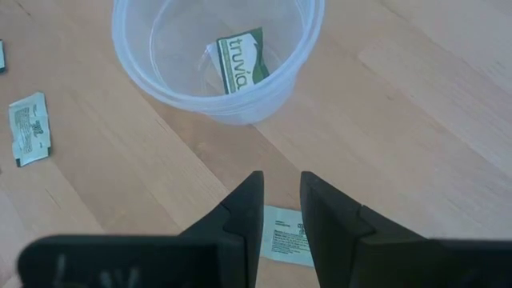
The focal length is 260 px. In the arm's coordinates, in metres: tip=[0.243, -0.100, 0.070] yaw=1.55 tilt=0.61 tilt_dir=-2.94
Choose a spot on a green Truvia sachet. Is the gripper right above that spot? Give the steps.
Green Truvia sachet: at (241, 64)
Where the gripper would land: (286, 194)
Error right in the image ≈ -0.033 m
Error up in the image ≈ 0.102 m
Image right, in the arm's axes = (cos(yaw), sin(yaw)) = (cos(1.55), sin(1.55)) = (0.021, 1.000)
Image up, in the arm's axes = (-sin(yaw), cos(yaw)) = (-1.000, 0.021)
Move = error right × image right + error up × image up = -0.033 × (0.021, 1.000) + 0.102 × (-1.000, 0.021) = (-0.103, -0.031) m
Target = tip + move = (0.243, -0.100) + (-0.103, -0.031) = (0.140, -0.131) m
Distance to move = √((-0.103)² + (-0.031)²) = 0.108 m
Lined up (within 0.02 m)? 0.108 ≥ 0.02, so no
